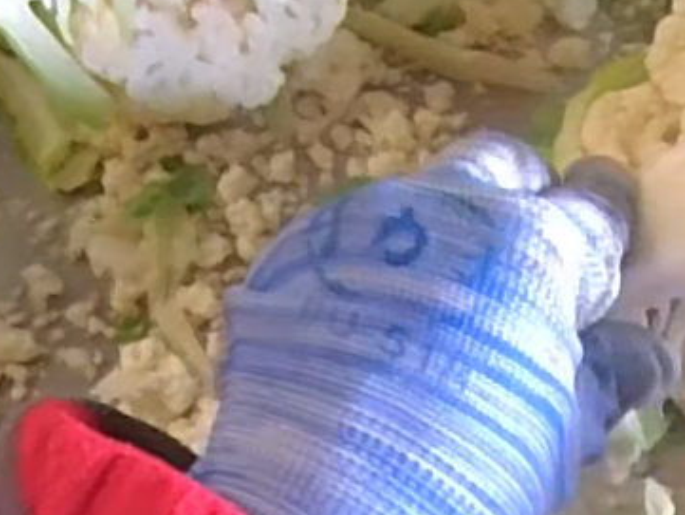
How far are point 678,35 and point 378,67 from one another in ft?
0.316

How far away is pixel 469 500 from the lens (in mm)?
185

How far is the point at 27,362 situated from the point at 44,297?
0.063 feet

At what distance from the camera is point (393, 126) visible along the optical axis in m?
0.326

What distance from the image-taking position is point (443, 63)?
34.0cm

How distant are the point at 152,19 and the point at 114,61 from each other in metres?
0.016

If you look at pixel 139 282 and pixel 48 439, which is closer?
pixel 48 439

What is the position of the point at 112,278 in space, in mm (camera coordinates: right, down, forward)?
(-66, 6, 304)

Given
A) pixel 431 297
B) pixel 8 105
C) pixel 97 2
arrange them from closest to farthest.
pixel 431 297 < pixel 97 2 < pixel 8 105

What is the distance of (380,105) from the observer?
0.332 m

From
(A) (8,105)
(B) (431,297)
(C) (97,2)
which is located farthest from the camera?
(A) (8,105)

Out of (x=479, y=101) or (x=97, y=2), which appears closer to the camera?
(x=97, y=2)

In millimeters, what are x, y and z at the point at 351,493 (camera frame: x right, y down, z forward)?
(1, 39, 182)

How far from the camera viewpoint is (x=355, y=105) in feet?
1.091

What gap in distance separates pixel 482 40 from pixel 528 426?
0.188m

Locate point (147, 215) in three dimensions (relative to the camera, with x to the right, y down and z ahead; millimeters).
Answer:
(-57, -12, 308)

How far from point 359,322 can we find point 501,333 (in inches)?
0.97

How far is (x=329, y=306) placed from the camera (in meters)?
0.195

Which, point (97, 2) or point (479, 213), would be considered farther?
point (97, 2)

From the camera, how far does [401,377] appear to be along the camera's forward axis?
0.186 metres

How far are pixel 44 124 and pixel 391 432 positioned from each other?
183 millimetres

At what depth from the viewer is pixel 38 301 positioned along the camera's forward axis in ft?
1.001

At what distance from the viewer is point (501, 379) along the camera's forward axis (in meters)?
0.187
